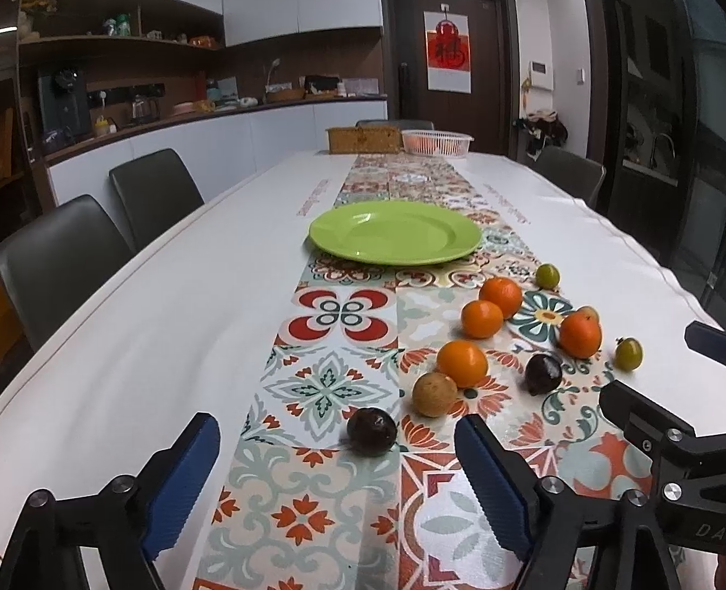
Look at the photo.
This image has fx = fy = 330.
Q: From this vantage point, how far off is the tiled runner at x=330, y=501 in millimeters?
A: It's about 149 mm away.
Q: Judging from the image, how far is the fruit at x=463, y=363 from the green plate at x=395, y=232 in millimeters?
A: Straight line: 264 mm.
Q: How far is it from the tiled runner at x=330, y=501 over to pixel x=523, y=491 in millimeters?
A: That's roughly 119 mm.
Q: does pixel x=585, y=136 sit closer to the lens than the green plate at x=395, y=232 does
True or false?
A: false
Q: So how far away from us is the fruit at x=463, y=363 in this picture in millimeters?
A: About 205 mm.
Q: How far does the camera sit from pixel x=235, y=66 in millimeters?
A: 1895 mm or so.
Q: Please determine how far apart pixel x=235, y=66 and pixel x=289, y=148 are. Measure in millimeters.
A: Estimated: 857 mm.
